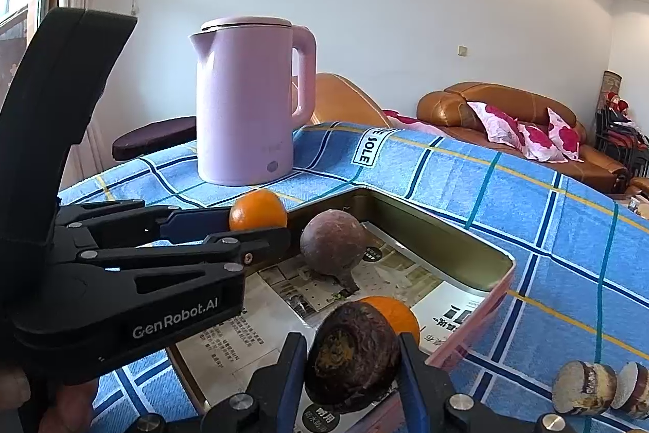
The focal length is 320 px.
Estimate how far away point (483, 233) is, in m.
0.30
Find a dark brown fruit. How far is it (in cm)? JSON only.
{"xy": [351, 358], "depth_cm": 10.2}
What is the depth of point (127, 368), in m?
0.15
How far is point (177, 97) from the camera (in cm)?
168.1
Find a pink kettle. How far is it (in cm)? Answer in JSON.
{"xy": [251, 96], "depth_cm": 32.7}
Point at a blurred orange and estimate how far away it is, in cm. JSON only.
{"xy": [258, 210], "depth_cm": 17.0}
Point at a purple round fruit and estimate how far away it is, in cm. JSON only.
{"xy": [333, 242], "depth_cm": 21.0}
